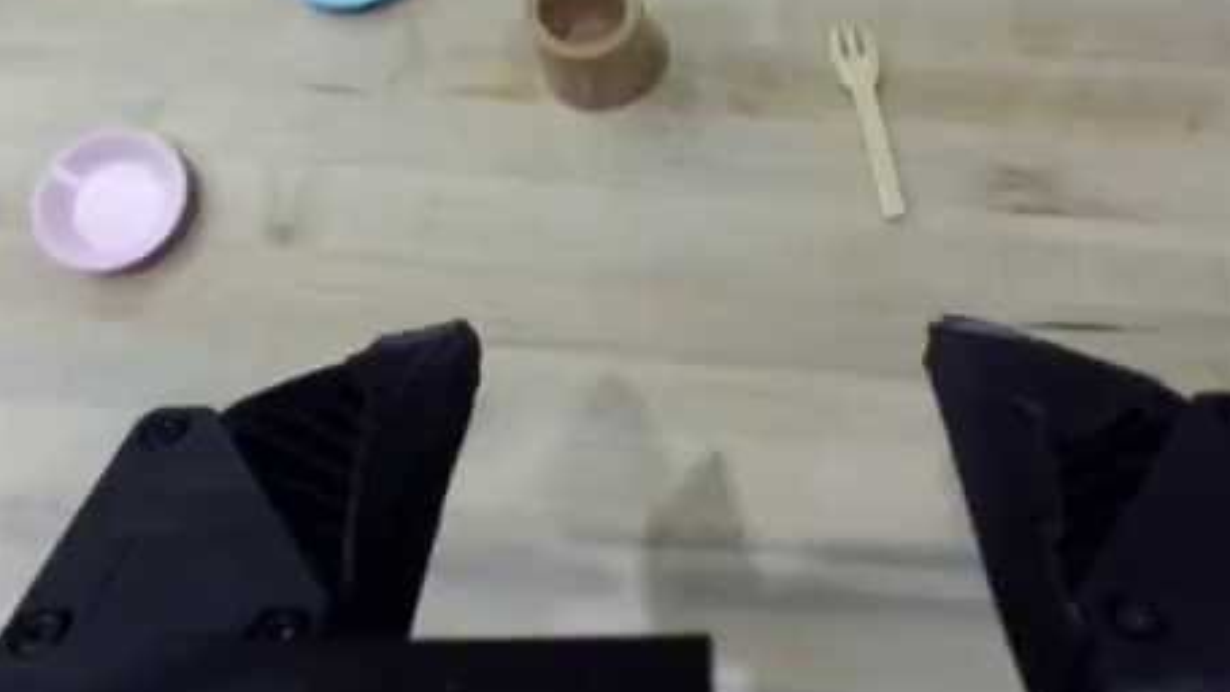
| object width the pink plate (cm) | 8.5 |
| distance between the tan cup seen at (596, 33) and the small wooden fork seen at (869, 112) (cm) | 14.9 |
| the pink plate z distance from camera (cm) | 51.5 |
